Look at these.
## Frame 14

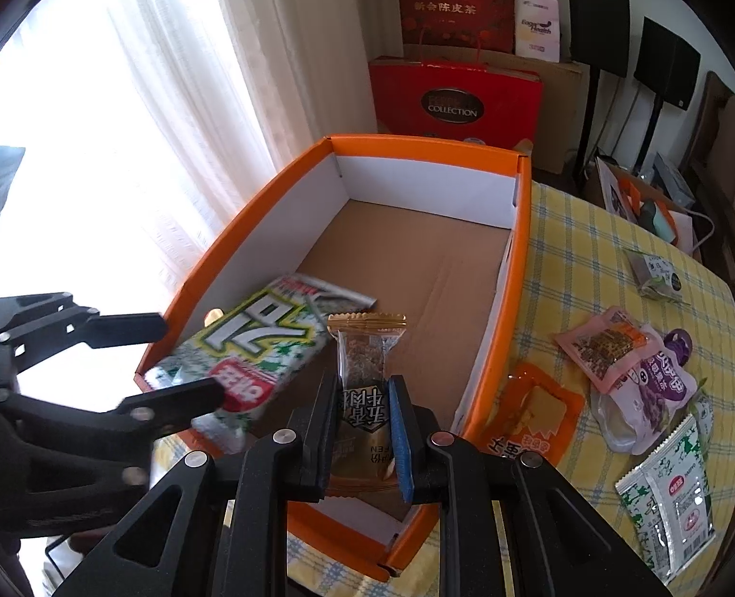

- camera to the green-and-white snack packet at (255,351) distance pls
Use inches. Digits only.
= 6.1
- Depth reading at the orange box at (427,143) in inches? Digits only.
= 7.7
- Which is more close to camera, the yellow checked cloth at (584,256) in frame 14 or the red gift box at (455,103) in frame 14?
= yellow checked cloth
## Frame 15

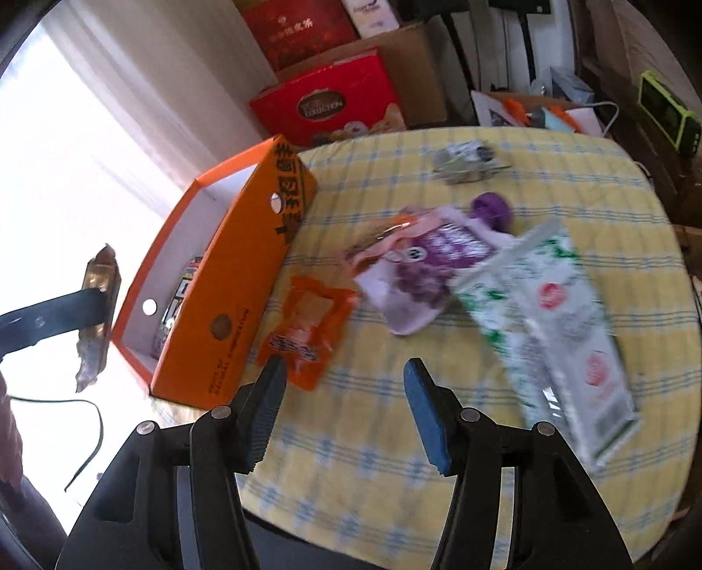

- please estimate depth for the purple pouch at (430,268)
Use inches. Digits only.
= 6.3
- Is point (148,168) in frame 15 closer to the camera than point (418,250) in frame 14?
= no
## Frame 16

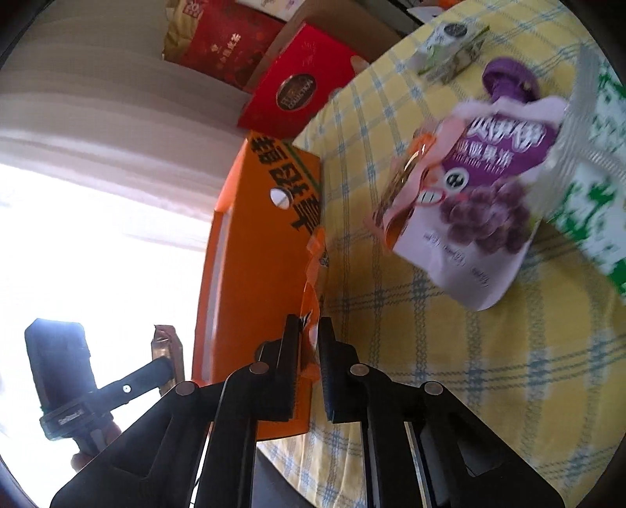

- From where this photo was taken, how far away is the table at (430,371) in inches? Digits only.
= 3.7
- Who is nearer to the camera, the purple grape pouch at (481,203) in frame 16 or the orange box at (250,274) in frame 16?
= purple grape pouch
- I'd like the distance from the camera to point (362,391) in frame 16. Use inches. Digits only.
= 2.8
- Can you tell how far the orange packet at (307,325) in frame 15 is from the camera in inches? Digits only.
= 7.5
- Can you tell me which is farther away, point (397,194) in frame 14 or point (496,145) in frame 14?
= point (496,145) in frame 14
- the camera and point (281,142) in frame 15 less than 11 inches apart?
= yes
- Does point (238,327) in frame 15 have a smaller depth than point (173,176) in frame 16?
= yes
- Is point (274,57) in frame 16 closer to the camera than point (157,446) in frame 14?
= no
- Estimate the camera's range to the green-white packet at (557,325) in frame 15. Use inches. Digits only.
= 3.8
